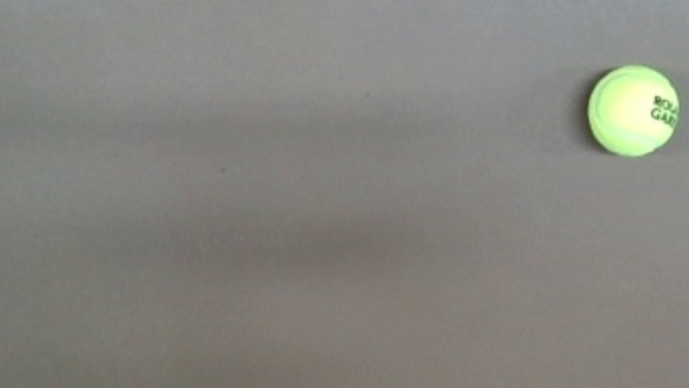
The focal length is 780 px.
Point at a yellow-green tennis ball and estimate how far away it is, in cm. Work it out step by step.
Pixel: (632, 111)
Endpoints: (588, 111), (678, 111)
Span in the image = 678 - 588 = 90 px
True span ≈ 6.6 cm
Distance from the camera = focal length * true span / span in the image = 780 * 6.6 / 90 = 57.2 cm
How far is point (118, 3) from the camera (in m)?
0.621
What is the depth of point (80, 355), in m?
0.689
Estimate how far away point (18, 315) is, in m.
0.683
